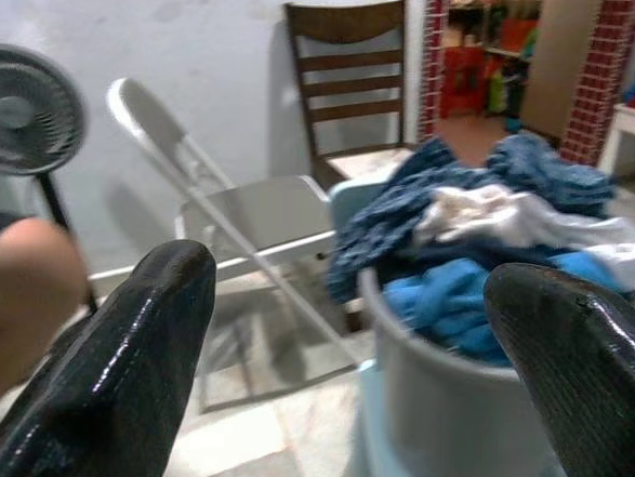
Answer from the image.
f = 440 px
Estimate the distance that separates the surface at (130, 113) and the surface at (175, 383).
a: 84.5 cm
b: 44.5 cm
a

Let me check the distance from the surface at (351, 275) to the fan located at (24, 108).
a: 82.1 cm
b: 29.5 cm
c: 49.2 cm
a

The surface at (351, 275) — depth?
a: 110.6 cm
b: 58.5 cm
b

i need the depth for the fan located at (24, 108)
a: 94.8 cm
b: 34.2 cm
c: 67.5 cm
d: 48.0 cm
a

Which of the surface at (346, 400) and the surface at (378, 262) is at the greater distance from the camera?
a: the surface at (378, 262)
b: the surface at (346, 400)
b

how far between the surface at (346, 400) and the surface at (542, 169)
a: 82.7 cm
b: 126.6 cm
a

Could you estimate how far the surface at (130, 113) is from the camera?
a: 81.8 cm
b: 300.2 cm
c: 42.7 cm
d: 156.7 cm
a

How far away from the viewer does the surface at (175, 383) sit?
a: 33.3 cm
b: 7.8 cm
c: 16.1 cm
b

